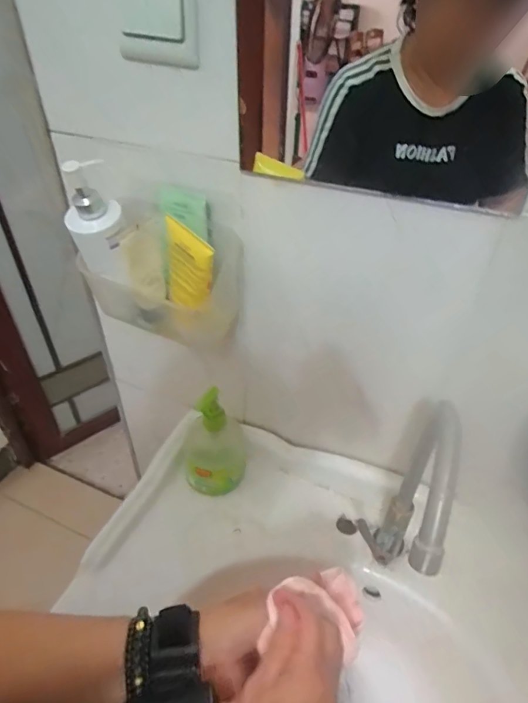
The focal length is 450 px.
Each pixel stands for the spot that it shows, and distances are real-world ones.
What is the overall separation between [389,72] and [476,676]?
0.917 metres

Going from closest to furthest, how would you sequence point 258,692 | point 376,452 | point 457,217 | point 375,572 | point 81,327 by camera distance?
point 258,692 → point 457,217 → point 375,572 → point 376,452 → point 81,327

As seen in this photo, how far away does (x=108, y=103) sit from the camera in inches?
27.41

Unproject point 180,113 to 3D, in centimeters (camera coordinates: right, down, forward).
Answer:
(-11.0, -31.3, 59.4)

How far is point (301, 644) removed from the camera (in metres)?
0.317

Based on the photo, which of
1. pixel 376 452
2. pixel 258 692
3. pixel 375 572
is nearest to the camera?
pixel 258 692

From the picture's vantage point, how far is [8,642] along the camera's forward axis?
315 mm

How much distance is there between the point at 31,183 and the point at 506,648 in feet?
4.313

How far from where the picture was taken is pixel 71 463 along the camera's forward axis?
5.295 ft

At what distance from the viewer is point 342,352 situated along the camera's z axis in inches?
22.62

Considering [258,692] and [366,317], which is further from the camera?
[366,317]

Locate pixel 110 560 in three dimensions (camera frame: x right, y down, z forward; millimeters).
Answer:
(-188, 256, 552)

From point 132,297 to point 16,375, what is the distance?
1.020 meters

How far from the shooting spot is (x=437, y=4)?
66.7 cm

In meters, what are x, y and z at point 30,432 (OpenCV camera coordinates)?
(-0.755, 0.263, 1.462)

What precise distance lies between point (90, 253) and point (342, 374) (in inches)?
13.26

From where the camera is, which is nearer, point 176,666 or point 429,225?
point 176,666

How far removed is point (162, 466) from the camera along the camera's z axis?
25.07 inches

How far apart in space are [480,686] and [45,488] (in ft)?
4.451

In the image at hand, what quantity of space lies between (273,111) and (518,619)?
217.1 cm

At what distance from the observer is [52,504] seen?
146.8 cm

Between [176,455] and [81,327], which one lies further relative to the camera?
[81,327]

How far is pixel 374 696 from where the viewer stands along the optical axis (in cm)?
56.3
